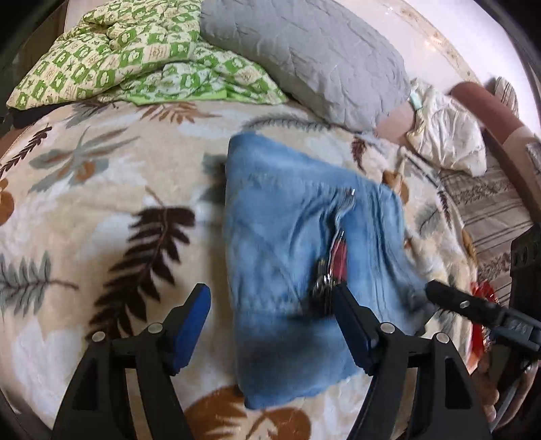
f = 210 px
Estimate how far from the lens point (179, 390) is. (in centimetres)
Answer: About 10.9 cm.
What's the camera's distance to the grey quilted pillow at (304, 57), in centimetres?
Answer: About 30.6 cm.
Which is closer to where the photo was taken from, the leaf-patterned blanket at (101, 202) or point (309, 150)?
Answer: The leaf-patterned blanket at (101, 202).
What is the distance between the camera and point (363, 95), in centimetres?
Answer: About 34.9 cm.
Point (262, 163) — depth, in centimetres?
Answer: About 16.8 cm.
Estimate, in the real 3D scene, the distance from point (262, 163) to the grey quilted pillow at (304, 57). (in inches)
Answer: About 13.3 in.
